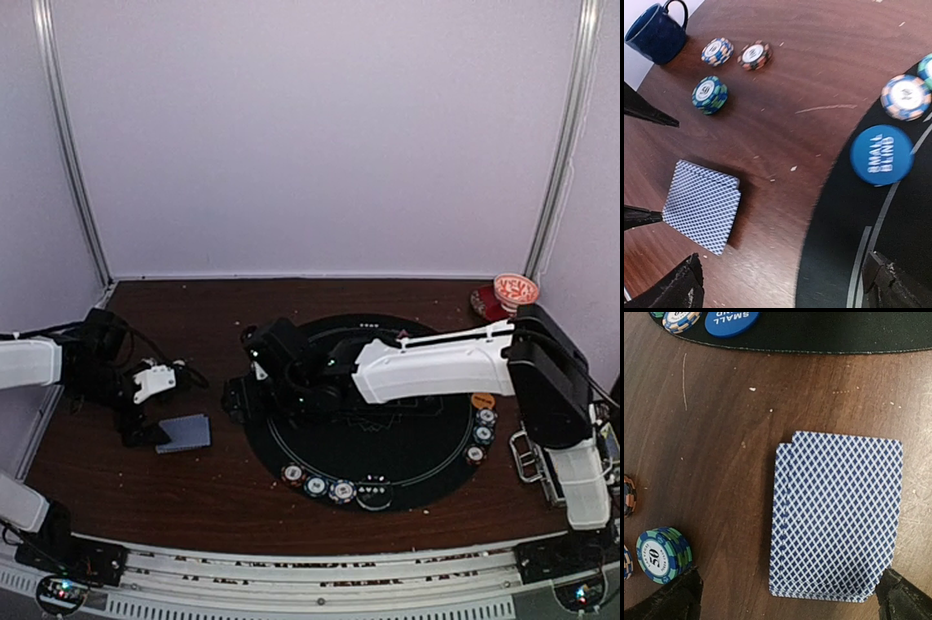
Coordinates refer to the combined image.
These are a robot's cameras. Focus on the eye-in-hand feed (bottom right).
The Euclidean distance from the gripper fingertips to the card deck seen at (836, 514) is 1.7 inches.
